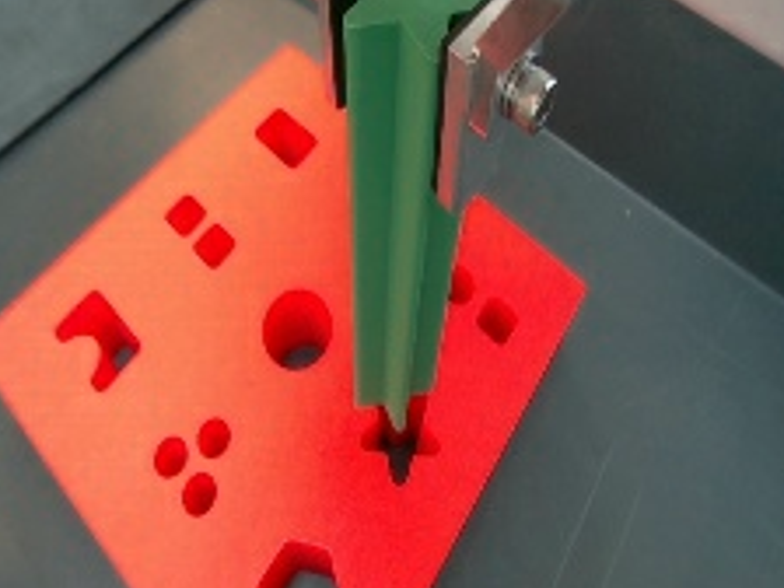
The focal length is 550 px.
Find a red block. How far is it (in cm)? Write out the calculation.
Position in the image: (166, 369)
Endpoints: (112, 206), (451, 545)
Size in the image = √((451 - 112)² + (545 - 206)²) = 479 px
Actual size ≈ 22.9 cm
Distance = focal length · actual size / size in the image = 550 · 22.9 / 479 = 26.3 cm
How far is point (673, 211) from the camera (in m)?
0.383
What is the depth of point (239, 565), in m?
0.233
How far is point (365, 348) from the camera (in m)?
0.200
